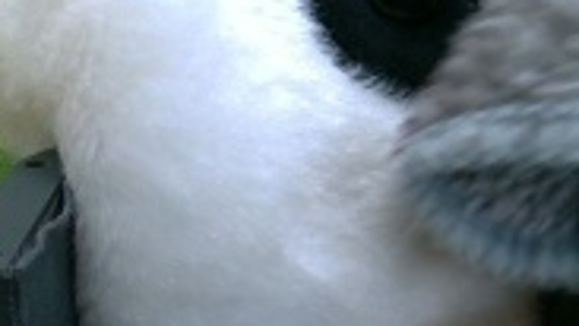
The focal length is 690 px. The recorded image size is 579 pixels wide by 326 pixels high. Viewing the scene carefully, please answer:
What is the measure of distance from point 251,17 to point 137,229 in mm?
29

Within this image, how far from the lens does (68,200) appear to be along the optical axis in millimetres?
82

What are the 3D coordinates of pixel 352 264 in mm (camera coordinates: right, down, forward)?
(8, 12, 85)

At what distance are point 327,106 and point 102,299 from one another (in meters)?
0.04

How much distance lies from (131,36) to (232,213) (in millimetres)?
26

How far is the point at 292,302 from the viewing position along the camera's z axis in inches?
3.40

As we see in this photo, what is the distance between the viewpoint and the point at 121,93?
88mm

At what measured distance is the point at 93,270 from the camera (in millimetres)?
81

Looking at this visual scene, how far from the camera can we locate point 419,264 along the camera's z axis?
0.283 ft

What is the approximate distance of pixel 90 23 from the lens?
8.9 centimetres

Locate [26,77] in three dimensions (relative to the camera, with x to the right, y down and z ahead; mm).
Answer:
(-34, -11, 86)

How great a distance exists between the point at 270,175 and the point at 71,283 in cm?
2.8

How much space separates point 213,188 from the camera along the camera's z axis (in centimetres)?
8.5

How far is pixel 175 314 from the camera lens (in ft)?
0.28

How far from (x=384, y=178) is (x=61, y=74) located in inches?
1.67

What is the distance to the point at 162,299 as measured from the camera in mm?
83

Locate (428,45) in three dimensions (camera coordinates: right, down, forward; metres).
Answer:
(0.017, -0.014, 0.087)

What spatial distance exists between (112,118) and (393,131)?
0.04m
